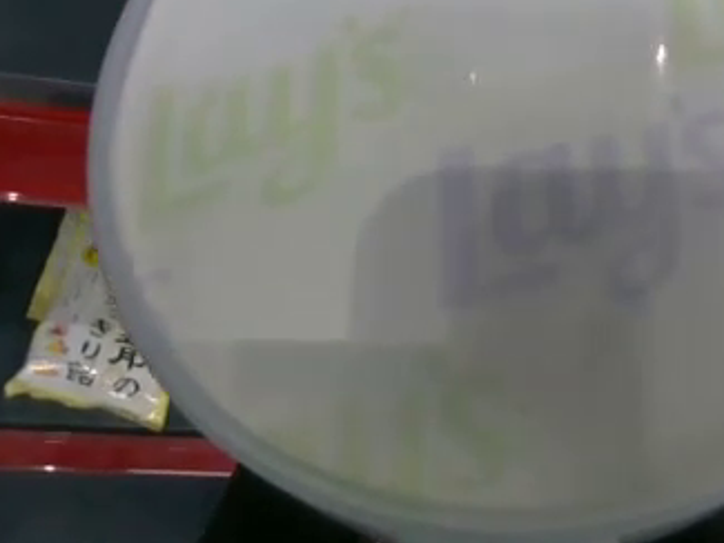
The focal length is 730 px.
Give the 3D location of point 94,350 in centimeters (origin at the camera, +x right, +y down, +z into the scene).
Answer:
(-22.9, 6.9, 65.2)

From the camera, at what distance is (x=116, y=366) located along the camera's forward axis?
65.1 cm

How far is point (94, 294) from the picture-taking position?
26.65 inches

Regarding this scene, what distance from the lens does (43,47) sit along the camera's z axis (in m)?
0.292

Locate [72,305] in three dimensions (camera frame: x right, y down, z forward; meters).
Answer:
(-0.253, 0.031, 0.668)

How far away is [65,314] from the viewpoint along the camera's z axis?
26.16 inches

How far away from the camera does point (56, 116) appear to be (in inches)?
11.24

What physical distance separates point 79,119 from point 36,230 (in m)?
0.493

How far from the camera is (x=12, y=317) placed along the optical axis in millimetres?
686

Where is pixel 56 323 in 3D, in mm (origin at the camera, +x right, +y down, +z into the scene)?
(-262, 46, 659)

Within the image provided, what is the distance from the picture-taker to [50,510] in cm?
100.1

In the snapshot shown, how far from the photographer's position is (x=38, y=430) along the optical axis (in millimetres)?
644

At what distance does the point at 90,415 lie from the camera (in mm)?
648
